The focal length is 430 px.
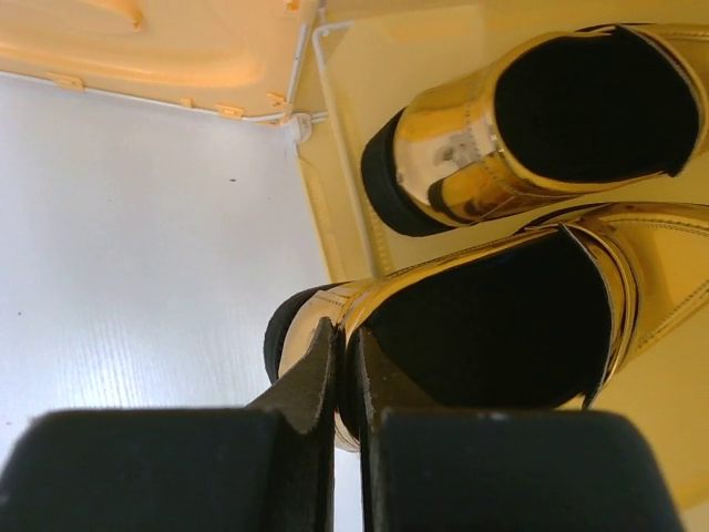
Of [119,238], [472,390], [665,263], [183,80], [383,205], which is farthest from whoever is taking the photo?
[119,238]

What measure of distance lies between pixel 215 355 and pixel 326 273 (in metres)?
0.120

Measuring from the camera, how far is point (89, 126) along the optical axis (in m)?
0.357

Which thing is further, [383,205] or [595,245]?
[383,205]

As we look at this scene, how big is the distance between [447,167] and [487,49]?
0.127 metres

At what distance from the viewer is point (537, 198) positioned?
7.08 inches

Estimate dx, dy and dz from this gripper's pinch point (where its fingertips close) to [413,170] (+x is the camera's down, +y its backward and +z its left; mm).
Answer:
(-65, -51, -30)

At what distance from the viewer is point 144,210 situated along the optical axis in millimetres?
365

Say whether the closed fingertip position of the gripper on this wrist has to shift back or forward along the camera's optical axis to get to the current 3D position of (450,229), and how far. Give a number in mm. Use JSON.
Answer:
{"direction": "forward", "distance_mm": 79}

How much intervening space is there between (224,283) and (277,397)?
311 mm

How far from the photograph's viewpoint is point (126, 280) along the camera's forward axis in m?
0.360

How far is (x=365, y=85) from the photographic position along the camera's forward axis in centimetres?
24.4

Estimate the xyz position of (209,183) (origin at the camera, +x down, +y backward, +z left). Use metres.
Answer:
(-0.073, -0.378, 0.125)

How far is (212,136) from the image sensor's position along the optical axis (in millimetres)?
380

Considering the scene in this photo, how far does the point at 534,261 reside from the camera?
178 mm

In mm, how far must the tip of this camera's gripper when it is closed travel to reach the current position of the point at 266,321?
248

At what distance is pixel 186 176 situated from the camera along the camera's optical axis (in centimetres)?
37.4

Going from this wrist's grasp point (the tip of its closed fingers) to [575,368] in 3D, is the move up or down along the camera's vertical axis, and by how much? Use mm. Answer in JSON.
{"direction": "down", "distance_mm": 22}

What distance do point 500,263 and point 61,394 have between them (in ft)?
1.170

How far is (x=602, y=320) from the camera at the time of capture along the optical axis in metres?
0.178

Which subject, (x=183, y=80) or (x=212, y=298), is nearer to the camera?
(x=183, y=80)

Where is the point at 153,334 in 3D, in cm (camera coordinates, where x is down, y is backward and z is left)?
(5.7, -36.3, 16.8)

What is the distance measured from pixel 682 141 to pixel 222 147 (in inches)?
12.92

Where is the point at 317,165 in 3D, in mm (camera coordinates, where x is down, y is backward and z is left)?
(-93, -396, 32)

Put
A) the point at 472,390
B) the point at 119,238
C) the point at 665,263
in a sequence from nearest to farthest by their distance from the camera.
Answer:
1. the point at 472,390
2. the point at 665,263
3. the point at 119,238

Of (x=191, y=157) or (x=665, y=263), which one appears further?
(x=191, y=157)

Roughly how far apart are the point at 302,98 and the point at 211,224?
0.133 m
